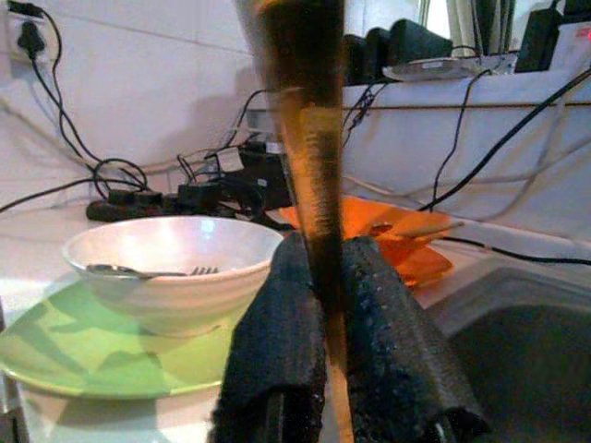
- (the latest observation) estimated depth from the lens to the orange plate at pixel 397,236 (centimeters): 34.9
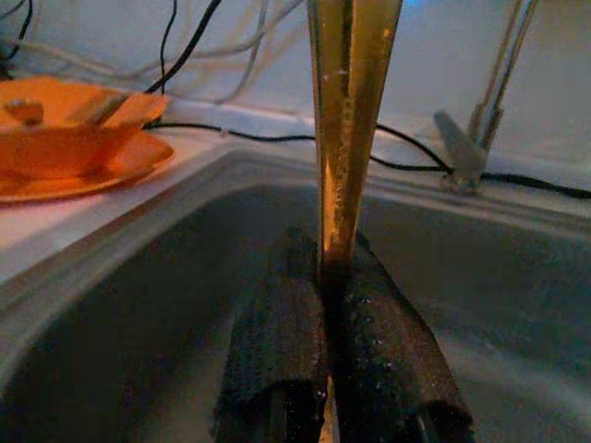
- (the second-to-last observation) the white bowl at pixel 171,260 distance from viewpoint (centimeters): 32.8
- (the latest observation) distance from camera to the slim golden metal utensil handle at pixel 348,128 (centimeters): 6.1
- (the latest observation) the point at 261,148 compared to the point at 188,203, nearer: point at 188,203
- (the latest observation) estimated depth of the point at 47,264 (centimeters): 22.0
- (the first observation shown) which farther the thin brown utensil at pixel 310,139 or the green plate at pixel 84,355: green plate
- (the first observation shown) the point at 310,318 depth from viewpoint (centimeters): 6.6
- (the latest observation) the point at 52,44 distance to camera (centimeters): 51.5
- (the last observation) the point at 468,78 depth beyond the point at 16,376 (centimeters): 22.7
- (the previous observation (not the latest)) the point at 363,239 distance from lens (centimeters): 9.0
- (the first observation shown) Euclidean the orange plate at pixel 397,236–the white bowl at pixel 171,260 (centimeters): 20.8
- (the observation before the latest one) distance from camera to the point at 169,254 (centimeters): 33.0
